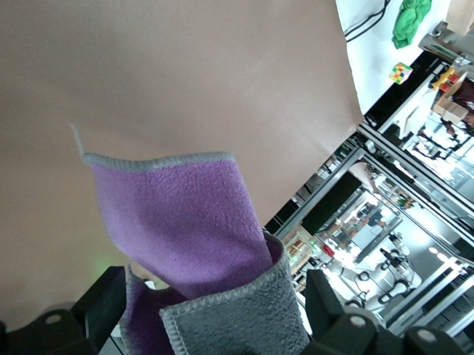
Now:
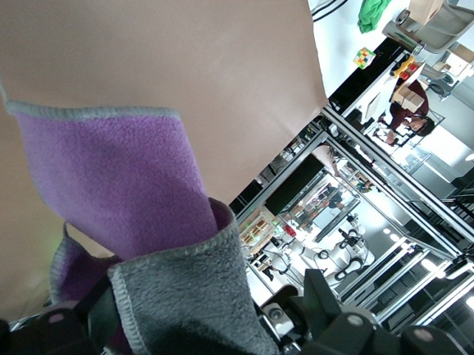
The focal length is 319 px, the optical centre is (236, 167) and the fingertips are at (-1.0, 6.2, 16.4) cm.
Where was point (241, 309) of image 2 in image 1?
[291, 349]
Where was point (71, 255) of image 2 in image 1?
[135, 292]
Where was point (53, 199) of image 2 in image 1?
[121, 239]
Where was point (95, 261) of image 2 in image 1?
[154, 295]
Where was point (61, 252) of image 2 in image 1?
[128, 291]
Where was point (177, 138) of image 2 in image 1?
[234, 180]
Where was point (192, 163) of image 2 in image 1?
[248, 203]
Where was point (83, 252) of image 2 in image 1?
[144, 287]
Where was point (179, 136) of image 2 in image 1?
[235, 178]
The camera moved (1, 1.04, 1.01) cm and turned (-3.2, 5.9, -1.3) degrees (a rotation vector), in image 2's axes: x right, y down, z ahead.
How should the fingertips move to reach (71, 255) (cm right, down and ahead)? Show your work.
In image 1: (135, 292)
Lens distortion: small
Corrected for the turn = (135, 292) rotated by (3.2, -5.9, 1.3) degrees = (97, 274)
Disparity in x = 97 - 71 = 26 px
Pixels from centre = 97 - 236 = -139 px
Depth = (focal length * move right - pixels from centre * move ahead) / disparity = (319 * 1 - (-139) * 1.01) / 26 = (319 - (-140.39)) / 26 = 459.39 / 26 = 17.7 cm
Right of the camera = (x - centre x) * depth / focal length = (71 - 236) * 17.7 / 319 = -9.2 cm
Down from the camera = (y - centre y) * depth / focal length = (255 - 167) * 17.7 / 319 = 4.9 cm
Offset = (right, down, depth) - fingertips = (-9.2, 4.9, 17.7) - (-1.0, 6.2, 16.4) = (-8.2, -1.3, 1.3) cm
Is that point where the fingertips would close? no
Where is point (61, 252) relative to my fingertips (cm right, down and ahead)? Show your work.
In image 1: (128, 291)
Lens distortion: small
Corrected for the turn = (128, 291) rotated by (3.2, -5.9, 1.3) degrees = (90, 273)
Disparity in x = 90 - 61 = 29 px
Pixels from centre = 90 - 236 = -146 px
Depth = (focal length * move right - pixels from centre * move ahead) / disparity = (319 * 1 - (-146) * 1.01) / 29 = (319 - (-147.46)) / 29 = 466.46 / 29 = 16.1 cm
Right of the camera = (x - centre x) * depth / focal length = (61 - 236) * 16.1 / 319 = -8.8 cm
Down from the camera = (y - centre y) * depth / focal length = (252 - 167) * 16.1 / 319 = 4.3 cm
Offset = (right, down, depth) - fingertips = (-8.8, 4.3, 16.1) - (-1.0, 6.2, 16.4) = (-7.8, -1.9, -0.3) cm
Is that point where the fingertips would close? no
